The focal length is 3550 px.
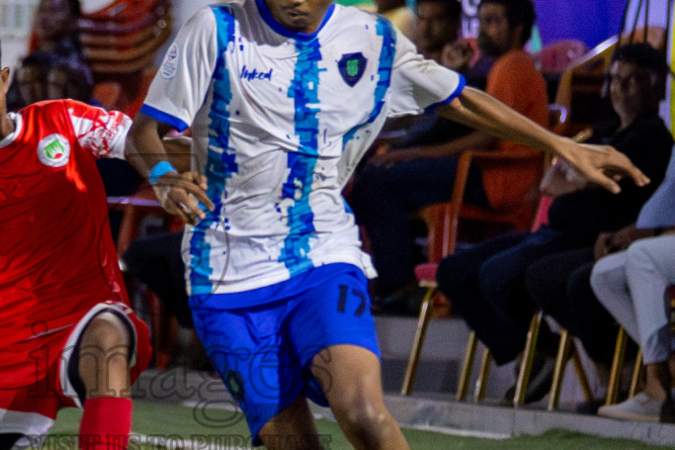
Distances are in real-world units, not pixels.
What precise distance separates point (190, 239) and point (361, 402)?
0.82 m

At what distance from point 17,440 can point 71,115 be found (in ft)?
2.84

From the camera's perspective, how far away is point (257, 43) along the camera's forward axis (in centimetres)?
787

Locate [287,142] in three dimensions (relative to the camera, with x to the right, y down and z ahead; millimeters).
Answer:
(-111, -181, 7821)

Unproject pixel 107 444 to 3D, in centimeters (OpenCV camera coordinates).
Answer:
(-51, 49, 783)

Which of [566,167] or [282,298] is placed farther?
[566,167]

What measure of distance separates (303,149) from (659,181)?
1067cm

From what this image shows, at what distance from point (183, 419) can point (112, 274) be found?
34.8 feet

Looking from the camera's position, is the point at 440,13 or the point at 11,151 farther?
the point at 440,13

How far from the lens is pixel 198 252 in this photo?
783 cm

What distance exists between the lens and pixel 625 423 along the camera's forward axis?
1744 cm

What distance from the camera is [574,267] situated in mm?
17883

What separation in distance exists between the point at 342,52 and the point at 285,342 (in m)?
0.72

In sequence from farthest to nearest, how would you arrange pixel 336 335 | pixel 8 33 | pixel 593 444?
pixel 8 33, pixel 593 444, pixel 336 335

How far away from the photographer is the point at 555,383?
18680mm

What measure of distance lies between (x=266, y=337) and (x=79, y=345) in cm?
57

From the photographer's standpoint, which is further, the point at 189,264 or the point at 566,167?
the point at 566,167

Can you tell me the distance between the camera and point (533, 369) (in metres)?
19.1

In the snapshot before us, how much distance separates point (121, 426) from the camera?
25.8 ft

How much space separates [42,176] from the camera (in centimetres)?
826

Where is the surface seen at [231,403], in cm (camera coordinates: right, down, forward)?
(-62, 105, 2094)

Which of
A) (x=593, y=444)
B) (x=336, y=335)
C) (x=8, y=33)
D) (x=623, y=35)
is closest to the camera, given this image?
(x=336, y=335)

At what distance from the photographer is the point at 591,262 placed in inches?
700
